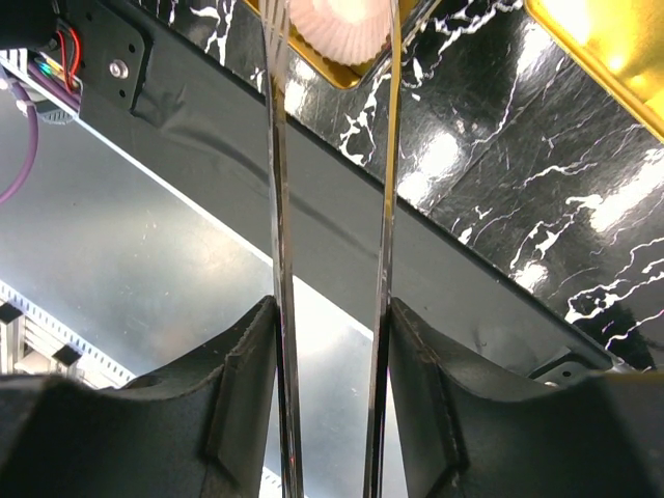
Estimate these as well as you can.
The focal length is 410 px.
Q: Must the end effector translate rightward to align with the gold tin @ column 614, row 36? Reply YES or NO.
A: YES.
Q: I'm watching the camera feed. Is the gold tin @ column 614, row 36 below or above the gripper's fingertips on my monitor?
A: Above.
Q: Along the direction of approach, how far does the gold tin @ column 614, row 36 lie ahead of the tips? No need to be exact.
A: ~15 cm.
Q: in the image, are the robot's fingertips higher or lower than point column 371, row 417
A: Higher.
